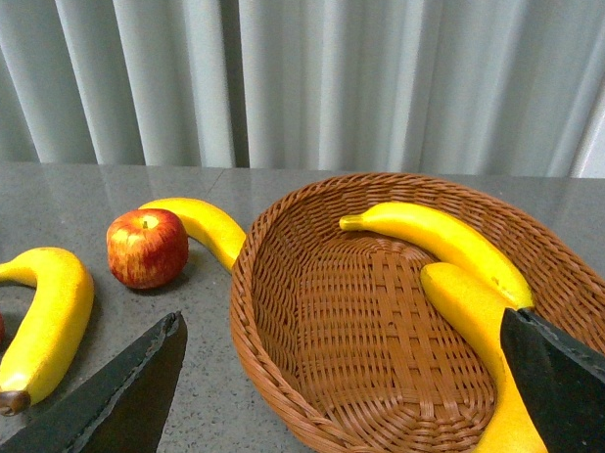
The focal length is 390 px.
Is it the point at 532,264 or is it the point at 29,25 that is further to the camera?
the point at 29,25

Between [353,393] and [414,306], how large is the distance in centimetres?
10.5

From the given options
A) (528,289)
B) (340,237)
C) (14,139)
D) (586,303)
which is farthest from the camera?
(14,139)

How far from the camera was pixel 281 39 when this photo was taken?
22.53 inches

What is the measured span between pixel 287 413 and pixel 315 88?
1.707ft

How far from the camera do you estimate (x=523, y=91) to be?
590 millimetres

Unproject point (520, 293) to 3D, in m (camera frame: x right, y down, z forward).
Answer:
(0.163, 0.050, 0.290)

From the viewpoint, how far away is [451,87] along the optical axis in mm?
597

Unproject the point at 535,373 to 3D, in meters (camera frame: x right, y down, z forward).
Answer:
(0.052, 0.033, 0.087)

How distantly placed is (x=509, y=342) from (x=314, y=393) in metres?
0.177

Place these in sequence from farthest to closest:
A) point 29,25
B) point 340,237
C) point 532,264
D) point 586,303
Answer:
point 29,25 → point 340,237 → point 532,264 → point 586,303

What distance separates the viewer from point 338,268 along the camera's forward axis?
0.371m

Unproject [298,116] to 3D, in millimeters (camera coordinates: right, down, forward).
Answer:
(-7, -178, 637)

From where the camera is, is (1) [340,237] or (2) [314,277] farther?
(1) [340,237]

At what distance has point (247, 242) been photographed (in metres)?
0.312

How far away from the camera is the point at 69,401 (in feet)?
0.221

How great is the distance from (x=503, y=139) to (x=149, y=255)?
56.2 centimetres

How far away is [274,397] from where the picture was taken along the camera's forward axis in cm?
18.3

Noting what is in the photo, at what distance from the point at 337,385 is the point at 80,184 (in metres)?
0.504

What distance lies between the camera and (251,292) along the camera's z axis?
0.848 ft

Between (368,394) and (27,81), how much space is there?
26.11 inches

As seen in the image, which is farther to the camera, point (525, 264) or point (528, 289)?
point (525, 264)

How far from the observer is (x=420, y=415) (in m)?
0.238
